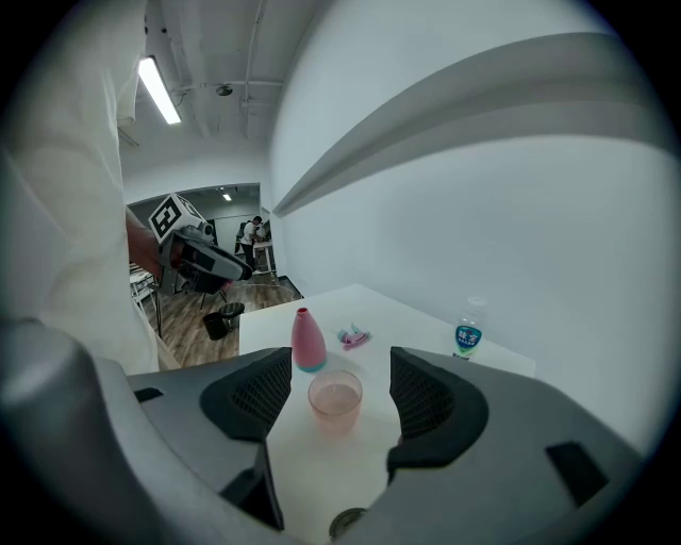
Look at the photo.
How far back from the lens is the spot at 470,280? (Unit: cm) Roughly 41.4 cm from the viewpoint.
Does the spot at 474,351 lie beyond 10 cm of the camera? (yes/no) Yes.
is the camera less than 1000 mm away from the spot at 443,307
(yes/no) Yes.
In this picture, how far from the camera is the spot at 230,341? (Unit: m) The depth is 1.522 m.
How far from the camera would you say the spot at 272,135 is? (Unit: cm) I'd estimate 203.6 cm.
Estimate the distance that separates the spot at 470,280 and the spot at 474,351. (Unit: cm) Roughly 25.7 cm.
